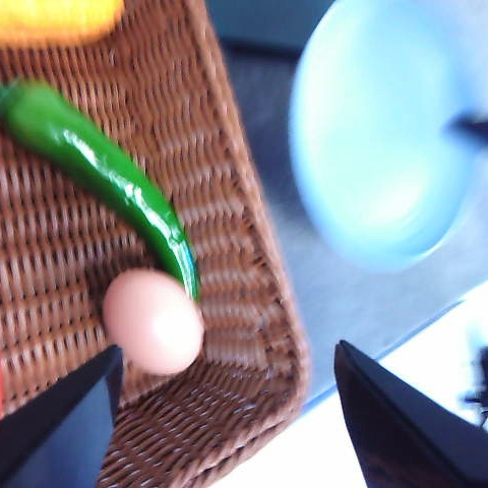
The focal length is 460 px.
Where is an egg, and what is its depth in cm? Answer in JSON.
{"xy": [151, 317], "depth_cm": 21.8}
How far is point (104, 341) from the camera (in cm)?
24.3
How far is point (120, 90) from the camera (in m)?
0.28
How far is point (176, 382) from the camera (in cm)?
26.8
